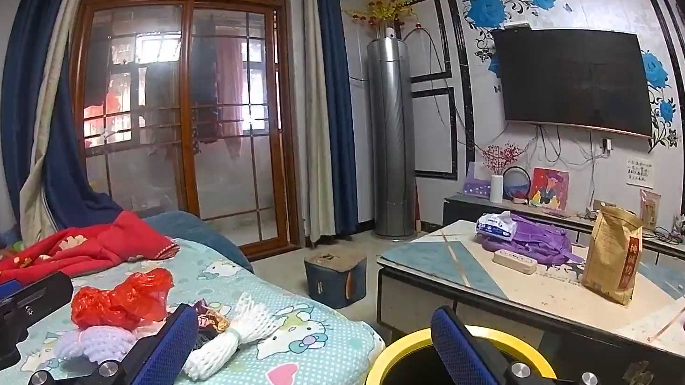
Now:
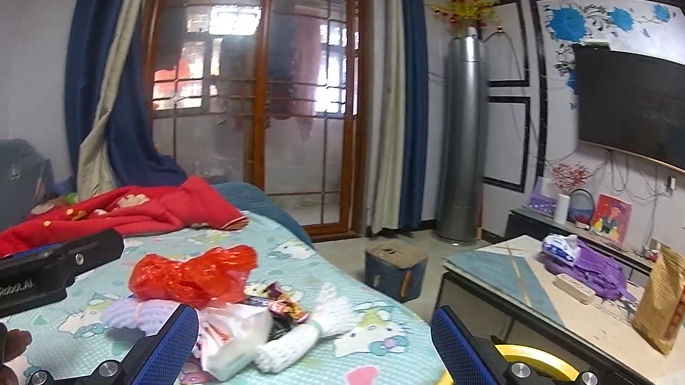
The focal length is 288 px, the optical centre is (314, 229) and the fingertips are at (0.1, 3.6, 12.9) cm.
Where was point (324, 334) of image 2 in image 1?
[244, 340]
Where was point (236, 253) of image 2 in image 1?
[152, 276]
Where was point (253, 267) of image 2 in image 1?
[170, 286]
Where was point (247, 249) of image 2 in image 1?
[162, 271]
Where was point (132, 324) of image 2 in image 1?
[78, 352]
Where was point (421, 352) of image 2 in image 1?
[341, 344]
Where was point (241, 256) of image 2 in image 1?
[157, 277]
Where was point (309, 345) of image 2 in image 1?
[229, 351]
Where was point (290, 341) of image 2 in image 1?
[211, 349]
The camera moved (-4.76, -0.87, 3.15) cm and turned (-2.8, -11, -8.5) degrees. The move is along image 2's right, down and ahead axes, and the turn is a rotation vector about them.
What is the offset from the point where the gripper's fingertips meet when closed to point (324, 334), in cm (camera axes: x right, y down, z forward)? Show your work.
In image 1: (244, 340)
Lens distortion: too large to triangulate
Depth by eye ≈ 29.7 cm
Right of the camera ≈ 1.0 cm
Down from the camera ≈ 11.4 cm
From the fingertips = (right, down, depth) − fingertips = (1.0, 11.4, 29.7) − (0.1, 3.6, 12.9) = (0.9, 7.8, 16.8) cm
Between the fingers? no
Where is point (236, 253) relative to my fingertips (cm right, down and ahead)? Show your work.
In image 1: (152, 276)
Lens distortion: too large to triangulate
Depth by eye ≈ 26.5 cm
Right of the camera ≈ -7.4 cm
Down from the camera ≈ 2.3 cm
From the fingertips = (right, down, depth) − fingertips = (-7.4, 2.3, 26.5) − (0.1, 3.6, 12.9) = (-7.5, -1.3, 13.6) cm
Between the fingers? no
